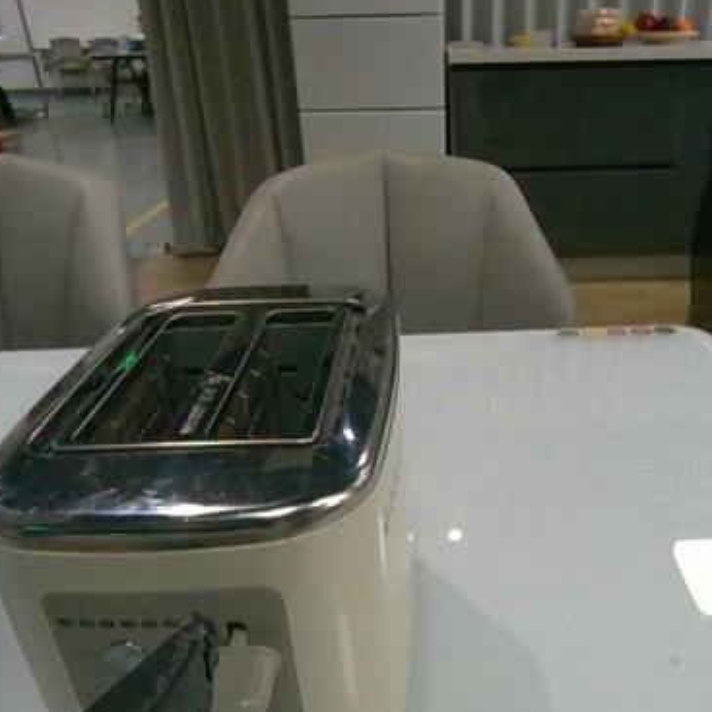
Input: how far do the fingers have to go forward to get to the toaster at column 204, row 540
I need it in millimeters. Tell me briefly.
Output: Still 130 mm.
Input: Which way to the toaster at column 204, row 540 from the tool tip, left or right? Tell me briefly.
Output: Left, I think.
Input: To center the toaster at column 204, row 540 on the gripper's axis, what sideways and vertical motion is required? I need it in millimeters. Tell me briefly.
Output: It's 86 mm to the left and 82 mm down.
